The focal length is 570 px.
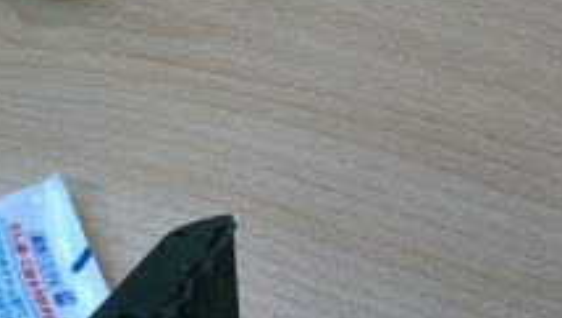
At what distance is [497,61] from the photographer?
0.20 metres

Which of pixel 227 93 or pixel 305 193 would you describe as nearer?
pixel 305 193

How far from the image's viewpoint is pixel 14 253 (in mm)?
156

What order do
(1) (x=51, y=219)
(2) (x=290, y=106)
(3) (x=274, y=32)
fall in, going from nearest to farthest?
1. (1) (x=51, y=219)
2. (2) (x=290, y=106)
3. (3) (x=274, y=32)

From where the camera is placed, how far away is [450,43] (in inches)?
8.03

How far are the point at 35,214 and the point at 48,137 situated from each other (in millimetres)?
39

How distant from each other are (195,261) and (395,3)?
0.17 metres

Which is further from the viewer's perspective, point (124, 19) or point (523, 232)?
point (124, 19)

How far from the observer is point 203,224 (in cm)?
9.6

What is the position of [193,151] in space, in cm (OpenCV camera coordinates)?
(-2.7, -0.2, 18.6)

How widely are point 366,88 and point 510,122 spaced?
0.162 ft

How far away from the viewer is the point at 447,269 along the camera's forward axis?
14.7cm

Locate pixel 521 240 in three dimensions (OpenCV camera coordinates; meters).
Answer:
(0.067, 0.022, 0.149)

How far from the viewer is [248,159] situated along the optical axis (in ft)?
0.59

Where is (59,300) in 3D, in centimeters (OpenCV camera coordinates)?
(-5.4, 3.6, 14.8)

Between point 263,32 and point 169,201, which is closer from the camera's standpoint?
point 169,201

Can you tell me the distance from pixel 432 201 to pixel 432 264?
0.069 feet

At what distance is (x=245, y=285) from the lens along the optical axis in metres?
0.15

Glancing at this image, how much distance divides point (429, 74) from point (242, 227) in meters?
0.08

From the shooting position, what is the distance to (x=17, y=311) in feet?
0.47

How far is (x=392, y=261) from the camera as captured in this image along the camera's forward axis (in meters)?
0.15

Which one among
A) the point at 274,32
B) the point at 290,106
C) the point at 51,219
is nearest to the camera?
the point at 51,219
